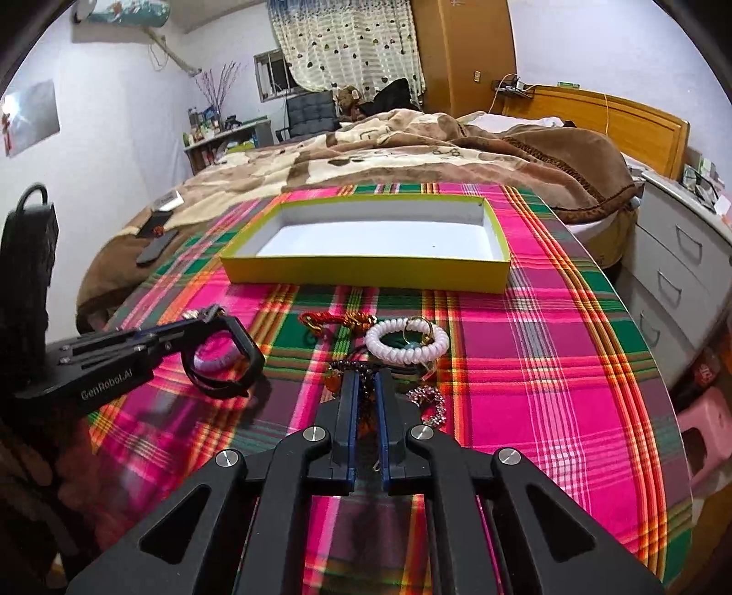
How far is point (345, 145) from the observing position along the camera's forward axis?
3.441 feet

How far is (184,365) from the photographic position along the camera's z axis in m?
0.165

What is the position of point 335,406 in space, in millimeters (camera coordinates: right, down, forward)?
(-10, 33, 88)

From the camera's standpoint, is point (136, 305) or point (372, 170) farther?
point (372, 170)

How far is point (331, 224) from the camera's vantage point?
35.9cm

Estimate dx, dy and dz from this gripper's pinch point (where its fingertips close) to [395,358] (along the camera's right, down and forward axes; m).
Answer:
(0.018, -0.006, 0.037)

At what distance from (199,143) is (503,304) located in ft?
8.893

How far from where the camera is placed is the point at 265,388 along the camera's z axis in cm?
18.1

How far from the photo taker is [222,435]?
0.505 ft

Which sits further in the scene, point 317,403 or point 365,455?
point 317,403

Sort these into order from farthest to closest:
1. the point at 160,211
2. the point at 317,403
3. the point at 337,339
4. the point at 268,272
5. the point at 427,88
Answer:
the point at 427,88 > the point at 160,211 > the point at 268,272 > the point at 337,339 > the point at 317,403

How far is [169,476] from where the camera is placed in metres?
0.128

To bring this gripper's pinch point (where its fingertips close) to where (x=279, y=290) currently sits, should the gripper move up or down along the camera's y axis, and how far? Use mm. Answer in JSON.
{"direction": "up", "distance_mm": 53}

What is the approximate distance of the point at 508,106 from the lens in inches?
56.98

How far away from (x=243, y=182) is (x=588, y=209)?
1.052 m

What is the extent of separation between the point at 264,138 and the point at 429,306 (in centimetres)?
254.7

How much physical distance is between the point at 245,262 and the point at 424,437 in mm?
248

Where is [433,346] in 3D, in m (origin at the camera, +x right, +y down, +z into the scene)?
(0.043, 0.024, 0.169)

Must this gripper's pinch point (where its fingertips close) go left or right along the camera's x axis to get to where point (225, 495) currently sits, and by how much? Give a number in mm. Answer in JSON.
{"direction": "left", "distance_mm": 32}

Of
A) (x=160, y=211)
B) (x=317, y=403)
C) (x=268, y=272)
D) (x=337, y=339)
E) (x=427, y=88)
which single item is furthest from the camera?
(x=427, y=88)

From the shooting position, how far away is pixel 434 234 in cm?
31.0

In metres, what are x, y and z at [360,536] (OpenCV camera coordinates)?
(-0.002, 0.113, 0.105)

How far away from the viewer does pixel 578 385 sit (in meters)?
0.146

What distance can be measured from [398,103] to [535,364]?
264.4 centimetres

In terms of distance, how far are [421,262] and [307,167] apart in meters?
0.793

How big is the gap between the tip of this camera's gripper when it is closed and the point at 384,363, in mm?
45

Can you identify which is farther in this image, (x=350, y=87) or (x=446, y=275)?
(x=350, y=87)
